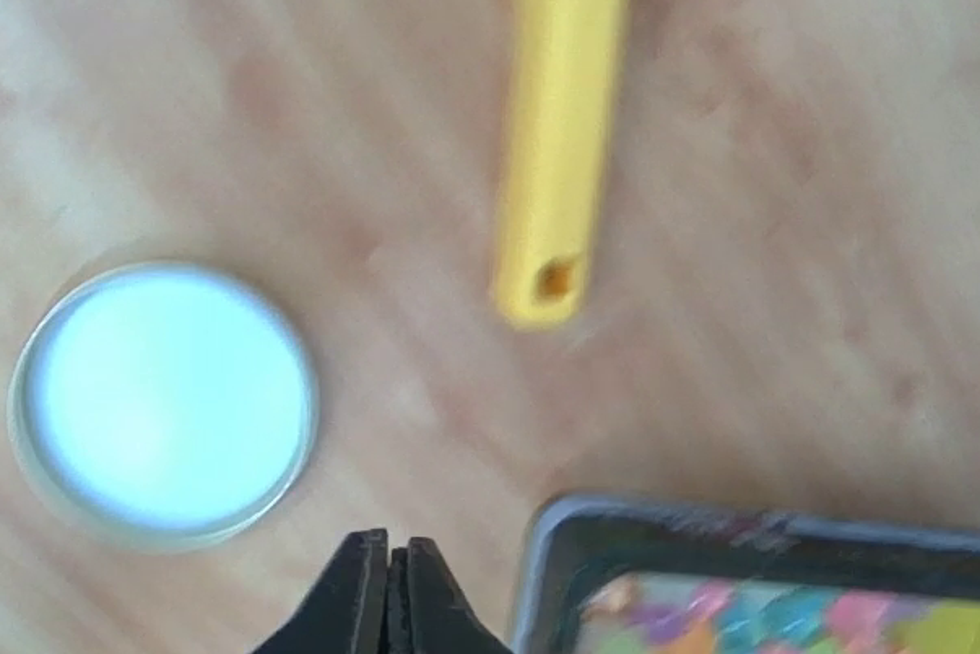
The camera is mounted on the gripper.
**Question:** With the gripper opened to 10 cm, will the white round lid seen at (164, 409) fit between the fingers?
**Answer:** yes

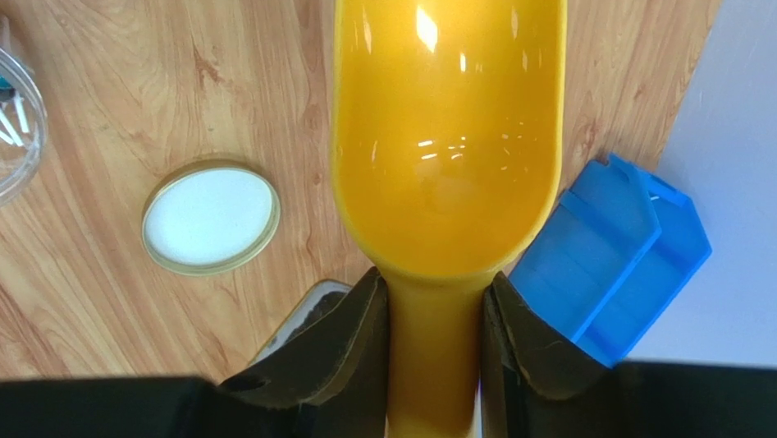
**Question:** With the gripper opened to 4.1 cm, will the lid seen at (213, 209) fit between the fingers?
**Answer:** no

